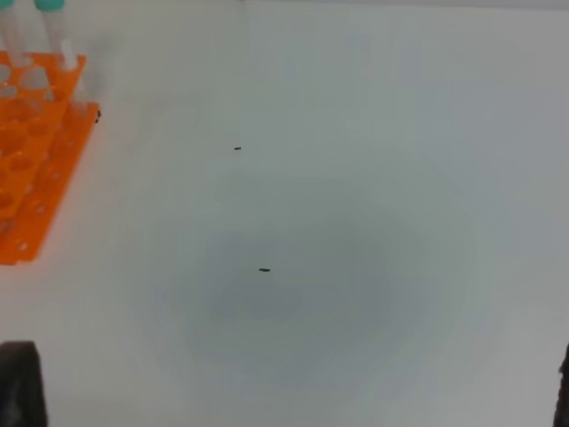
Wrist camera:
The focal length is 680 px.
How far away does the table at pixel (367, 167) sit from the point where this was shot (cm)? 53.9
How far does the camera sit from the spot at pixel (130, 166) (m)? 0.537
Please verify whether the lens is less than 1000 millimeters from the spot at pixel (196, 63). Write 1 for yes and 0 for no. 1
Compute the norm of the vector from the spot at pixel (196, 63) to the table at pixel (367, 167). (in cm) 19.6
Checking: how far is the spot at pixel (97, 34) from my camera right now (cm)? 65.1
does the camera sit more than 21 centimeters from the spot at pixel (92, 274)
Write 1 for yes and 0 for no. 1
